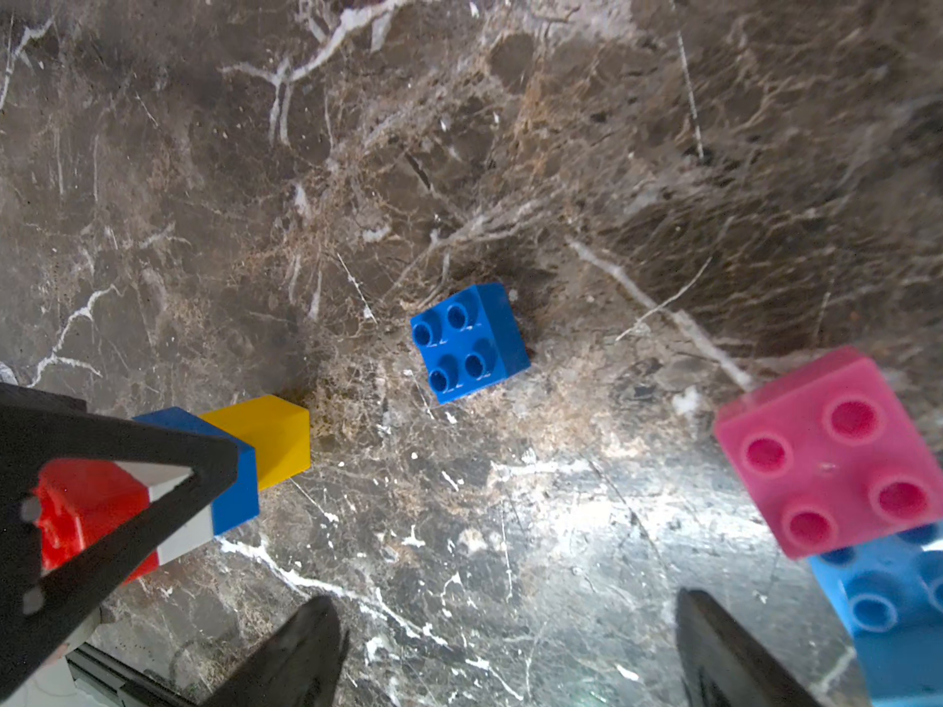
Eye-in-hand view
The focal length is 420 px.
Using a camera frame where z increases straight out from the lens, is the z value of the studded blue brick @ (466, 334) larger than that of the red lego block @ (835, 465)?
Yes.
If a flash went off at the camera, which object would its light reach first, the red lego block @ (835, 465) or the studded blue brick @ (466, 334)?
The red lego block.
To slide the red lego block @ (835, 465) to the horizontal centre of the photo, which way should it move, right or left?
Left.
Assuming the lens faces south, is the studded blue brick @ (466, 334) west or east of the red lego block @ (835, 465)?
East.
